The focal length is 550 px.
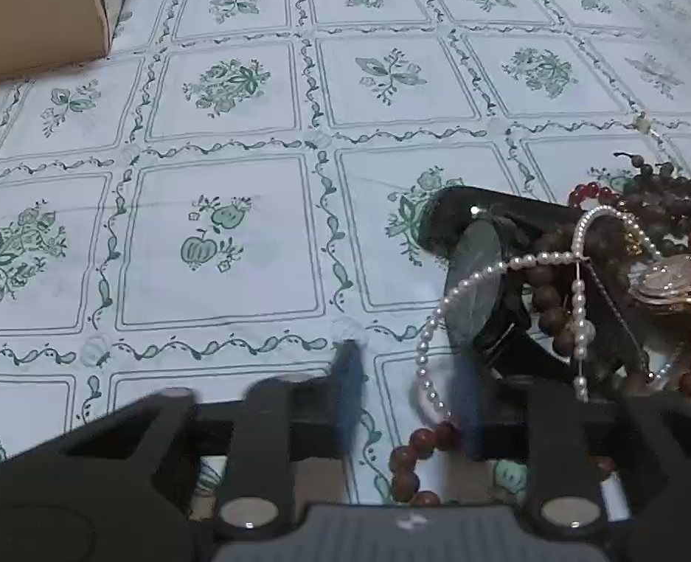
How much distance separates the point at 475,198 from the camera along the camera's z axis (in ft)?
0.620

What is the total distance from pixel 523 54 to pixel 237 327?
0.226 metres

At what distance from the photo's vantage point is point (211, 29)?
295 mm

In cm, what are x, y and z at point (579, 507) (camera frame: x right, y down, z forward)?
(2.8, 2.9, 6.1)

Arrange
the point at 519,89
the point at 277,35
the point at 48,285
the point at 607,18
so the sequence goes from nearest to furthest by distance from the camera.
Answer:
the point at 48,285
the point at 519,89
the point at 277,35
the point at 607,18

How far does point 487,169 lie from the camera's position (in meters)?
0.225

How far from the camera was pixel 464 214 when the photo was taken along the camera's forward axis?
187 mm

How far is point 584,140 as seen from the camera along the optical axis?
239 mm

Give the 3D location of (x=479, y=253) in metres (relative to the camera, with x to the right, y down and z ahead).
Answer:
(0.041, -0.008, 0.164)

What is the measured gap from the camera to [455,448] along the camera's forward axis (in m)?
0.151

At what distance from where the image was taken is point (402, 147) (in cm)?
23.3

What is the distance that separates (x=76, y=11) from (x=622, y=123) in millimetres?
306

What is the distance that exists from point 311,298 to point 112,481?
4.77 inches

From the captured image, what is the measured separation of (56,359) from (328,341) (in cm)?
9.3

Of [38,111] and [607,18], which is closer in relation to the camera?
[38,111]

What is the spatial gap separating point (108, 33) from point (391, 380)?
0.257 meters

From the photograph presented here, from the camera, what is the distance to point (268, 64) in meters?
0.271

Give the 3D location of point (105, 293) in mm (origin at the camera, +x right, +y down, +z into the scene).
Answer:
(-86, 6, 183)

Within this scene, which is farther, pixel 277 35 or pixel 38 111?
pixel 277 35

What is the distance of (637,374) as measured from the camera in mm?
149

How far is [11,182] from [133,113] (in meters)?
0.069

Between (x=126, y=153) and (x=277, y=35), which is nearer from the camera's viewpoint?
(x=126, y=153)

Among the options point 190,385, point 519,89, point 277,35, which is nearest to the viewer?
point 190,385
